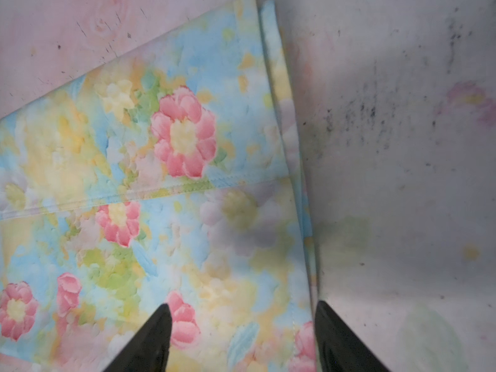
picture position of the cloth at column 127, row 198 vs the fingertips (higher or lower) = higher
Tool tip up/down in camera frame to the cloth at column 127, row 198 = up
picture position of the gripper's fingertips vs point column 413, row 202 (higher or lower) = lower
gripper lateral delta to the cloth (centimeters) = left: 7.7
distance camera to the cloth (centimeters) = 14.9
